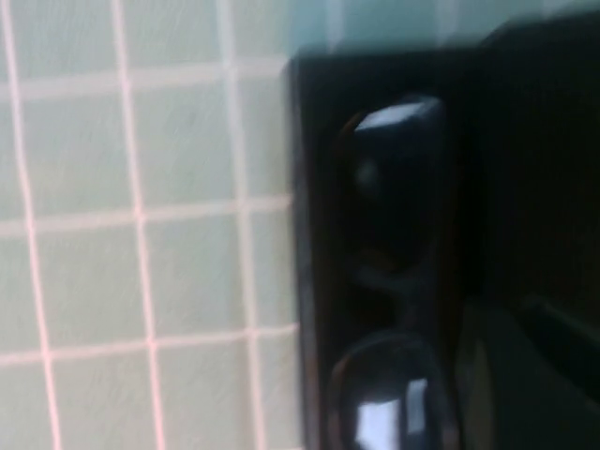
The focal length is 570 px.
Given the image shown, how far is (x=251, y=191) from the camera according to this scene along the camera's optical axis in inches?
8.45

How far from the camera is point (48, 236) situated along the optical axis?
214 millimetres

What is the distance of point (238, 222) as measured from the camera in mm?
216

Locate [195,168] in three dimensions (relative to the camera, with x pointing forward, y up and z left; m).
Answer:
(0.214, 0.026, 0.039)

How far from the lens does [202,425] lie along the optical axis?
0.728 feet

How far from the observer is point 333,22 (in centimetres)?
20.8

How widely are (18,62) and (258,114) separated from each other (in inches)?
3.49

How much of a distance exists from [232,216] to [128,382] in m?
0.075

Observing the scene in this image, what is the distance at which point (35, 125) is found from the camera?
211 mm

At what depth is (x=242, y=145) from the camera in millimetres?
213

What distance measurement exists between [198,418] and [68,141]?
11.6cm

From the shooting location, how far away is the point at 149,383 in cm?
22.0

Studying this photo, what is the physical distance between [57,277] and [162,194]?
0.051 m

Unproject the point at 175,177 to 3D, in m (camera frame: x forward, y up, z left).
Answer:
(0.214, 0.022, 0.046)

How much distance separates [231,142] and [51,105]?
6.7 centimetres

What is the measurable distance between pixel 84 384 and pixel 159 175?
8.5cm

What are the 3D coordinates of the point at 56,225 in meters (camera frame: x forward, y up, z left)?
(0.214, 0.004, 0.090)

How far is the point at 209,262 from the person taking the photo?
0.217m
